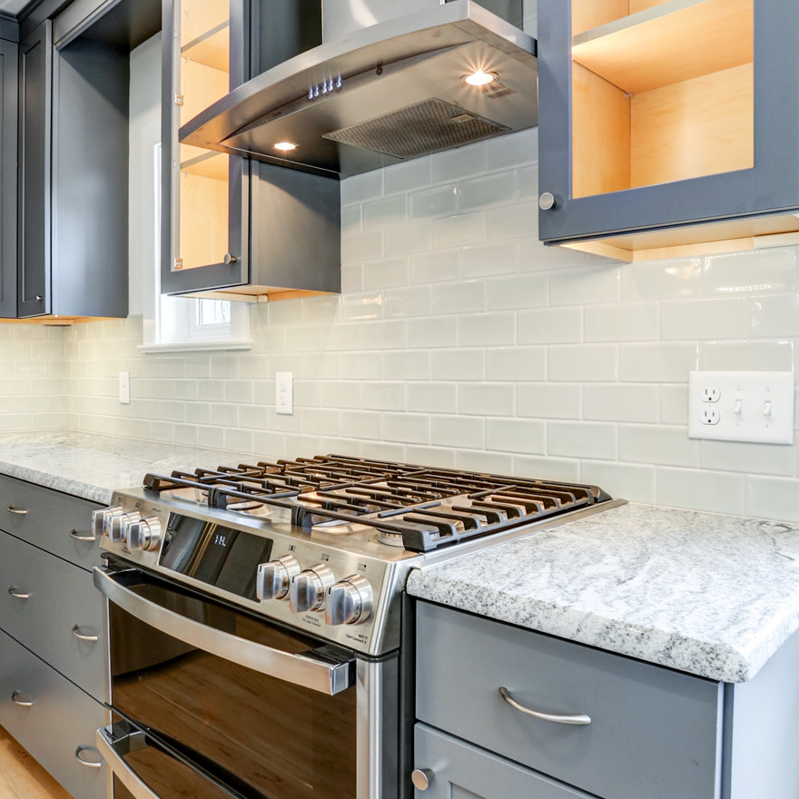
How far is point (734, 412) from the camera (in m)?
1.26
